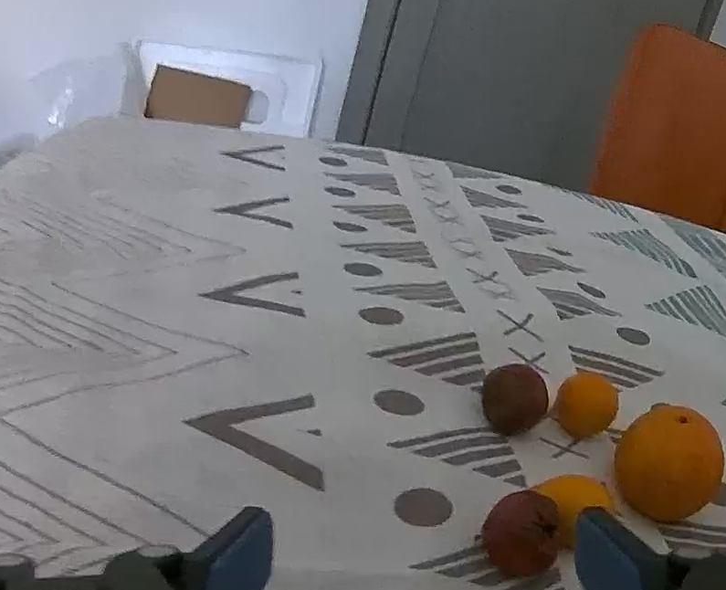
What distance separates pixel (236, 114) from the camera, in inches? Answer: Around 61.8 inches.
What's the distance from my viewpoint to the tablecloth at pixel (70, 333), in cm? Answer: Around 23.3 centimetres.
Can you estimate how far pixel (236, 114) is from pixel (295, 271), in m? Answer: Around 1.364 metres.
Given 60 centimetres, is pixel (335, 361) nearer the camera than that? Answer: Yes.
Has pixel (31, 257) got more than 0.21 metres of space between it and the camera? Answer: Yes.
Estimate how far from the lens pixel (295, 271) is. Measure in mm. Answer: Around 303 millimetres.
